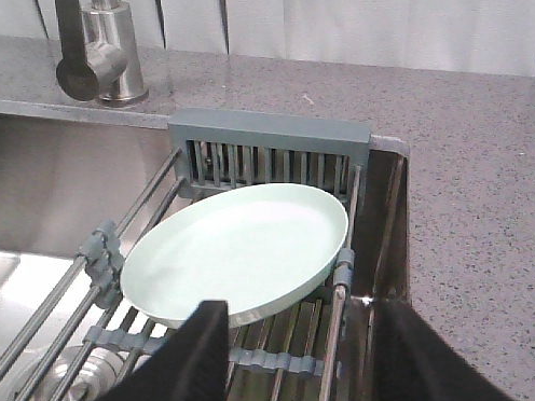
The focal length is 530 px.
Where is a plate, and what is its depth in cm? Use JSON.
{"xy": [256, 247], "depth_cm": 44.9}
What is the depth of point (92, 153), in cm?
56.5
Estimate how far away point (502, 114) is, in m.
0.540
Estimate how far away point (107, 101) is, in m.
0.549
